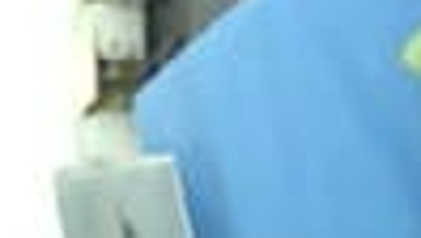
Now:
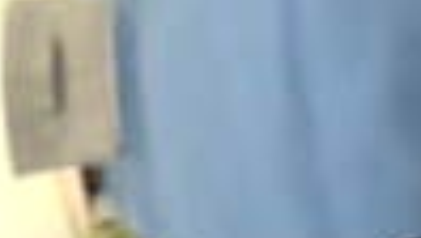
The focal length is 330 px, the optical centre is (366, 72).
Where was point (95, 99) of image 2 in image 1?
out of view
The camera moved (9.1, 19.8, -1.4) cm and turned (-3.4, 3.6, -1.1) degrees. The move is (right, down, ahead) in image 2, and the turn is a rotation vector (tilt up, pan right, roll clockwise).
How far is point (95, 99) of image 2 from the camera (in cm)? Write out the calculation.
Same point in image 1: out of view, so can't triangulate
Depth by eye ≈ 35.2 cm
